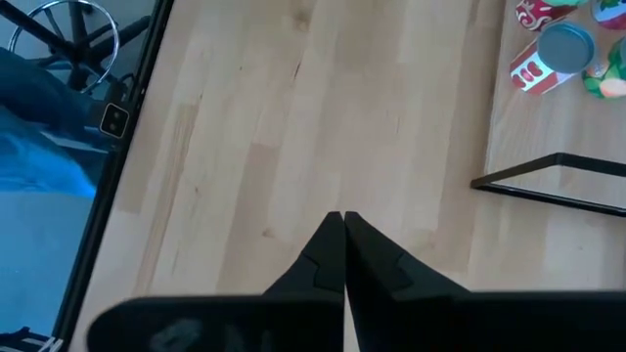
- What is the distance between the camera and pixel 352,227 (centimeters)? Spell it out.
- Nine centimetres.
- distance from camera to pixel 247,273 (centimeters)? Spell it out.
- Forty-five centimetres.
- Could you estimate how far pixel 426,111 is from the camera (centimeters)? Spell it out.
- Forty-six centimetres.
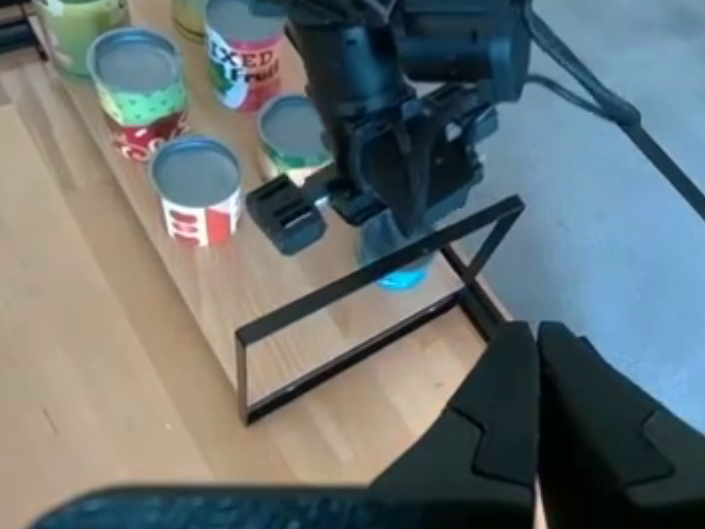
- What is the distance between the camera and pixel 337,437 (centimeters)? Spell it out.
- Fifty-two centimetres.
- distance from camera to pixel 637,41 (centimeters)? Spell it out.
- Two hundred sixteen centimetres.
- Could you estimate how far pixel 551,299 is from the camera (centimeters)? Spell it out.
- One hundred sixty-two centimetres.
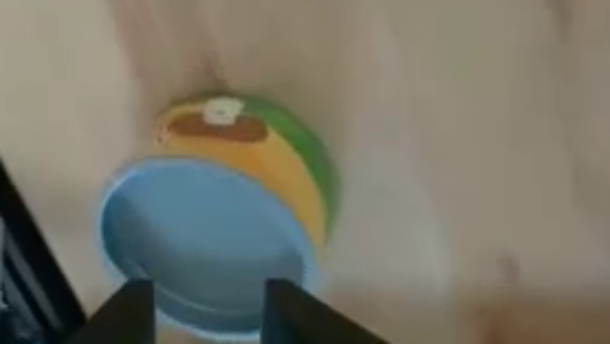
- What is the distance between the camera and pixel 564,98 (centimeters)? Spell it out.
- Nineteen centimetres.
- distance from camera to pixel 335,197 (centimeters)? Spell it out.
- Twenty-two centimetres.
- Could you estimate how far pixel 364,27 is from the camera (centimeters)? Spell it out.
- Nineteen centimetres.
